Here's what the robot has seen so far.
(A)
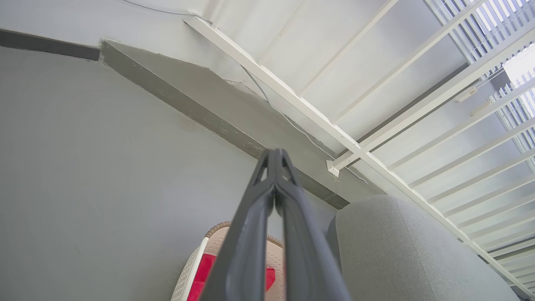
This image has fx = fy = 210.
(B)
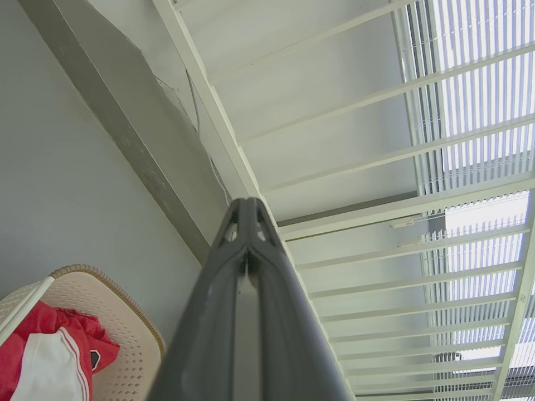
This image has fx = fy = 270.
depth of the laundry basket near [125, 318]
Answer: I'd estimate 44.8 cm.
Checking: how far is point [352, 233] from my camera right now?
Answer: Depth: 122.2 cm.
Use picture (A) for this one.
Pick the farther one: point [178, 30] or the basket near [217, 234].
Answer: Point [178, 30] sits farther back.
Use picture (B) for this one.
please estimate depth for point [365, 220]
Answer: About 95.9 cm from the camera.
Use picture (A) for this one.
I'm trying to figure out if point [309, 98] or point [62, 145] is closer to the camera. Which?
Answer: Point [62, 145] is nearer the lens.
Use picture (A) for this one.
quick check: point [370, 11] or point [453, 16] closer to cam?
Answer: That would be point [453, 16].
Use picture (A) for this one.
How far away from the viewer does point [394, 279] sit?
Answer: Around 46.7 cm.
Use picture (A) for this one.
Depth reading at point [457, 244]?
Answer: About 58.5 cm from the camera.
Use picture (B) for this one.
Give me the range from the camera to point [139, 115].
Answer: Roughly 67.4 cm from the viewpoint.
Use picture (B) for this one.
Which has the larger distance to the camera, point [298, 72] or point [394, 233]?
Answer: Point [394, 233], I'd say.
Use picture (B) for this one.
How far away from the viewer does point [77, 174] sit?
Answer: 53.4 cm from the camera.
